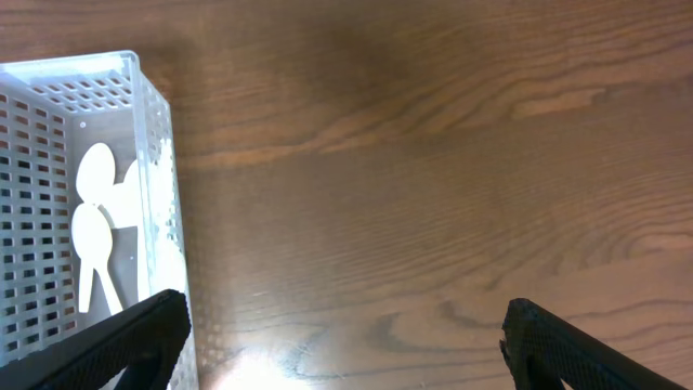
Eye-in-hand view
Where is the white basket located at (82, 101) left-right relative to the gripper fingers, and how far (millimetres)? For the white basket located at (82, 101): 258 mm to the left.
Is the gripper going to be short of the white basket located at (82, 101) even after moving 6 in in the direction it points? Yes.
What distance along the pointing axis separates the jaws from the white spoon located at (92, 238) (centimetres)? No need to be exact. 22 cm in the pointing direction.
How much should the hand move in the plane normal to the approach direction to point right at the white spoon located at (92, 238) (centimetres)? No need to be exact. Aligning the claw with the white spoon located at (92, 238) in the tool frame takes 25 cm to the left and 11 cm down.
